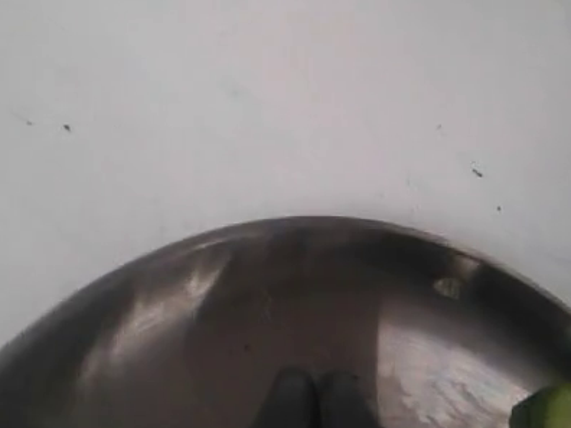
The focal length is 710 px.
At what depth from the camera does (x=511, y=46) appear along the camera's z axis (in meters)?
0.329

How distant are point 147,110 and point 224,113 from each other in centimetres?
2.5

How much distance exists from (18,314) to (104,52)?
3.48 inches

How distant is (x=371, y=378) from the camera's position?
0.185 meters

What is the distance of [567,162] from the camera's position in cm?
30.0

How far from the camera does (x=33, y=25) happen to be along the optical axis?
0.206m

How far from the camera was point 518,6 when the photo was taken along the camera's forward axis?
354 mm

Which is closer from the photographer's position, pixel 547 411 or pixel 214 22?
pixel 547 411

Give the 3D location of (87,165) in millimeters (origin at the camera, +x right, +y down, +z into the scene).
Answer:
(-52, -13, 188)

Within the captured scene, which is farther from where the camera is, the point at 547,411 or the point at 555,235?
the point at 555,235

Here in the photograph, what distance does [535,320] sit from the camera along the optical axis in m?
0.209

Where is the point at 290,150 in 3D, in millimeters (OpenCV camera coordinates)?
(2, -20, 225)

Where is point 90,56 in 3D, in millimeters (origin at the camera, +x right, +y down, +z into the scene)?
(-56, -45, 209)

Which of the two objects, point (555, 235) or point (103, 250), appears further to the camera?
point (555, 235)

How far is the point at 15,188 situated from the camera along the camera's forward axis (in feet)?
0.573

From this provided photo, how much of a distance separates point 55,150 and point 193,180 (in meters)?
0.037

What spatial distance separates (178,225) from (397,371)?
7.1 cm

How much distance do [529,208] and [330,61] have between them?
94 mm

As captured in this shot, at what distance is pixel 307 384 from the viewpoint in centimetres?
10.7

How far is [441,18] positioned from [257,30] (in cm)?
10.3

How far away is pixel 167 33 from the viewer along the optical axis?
22.9 cm
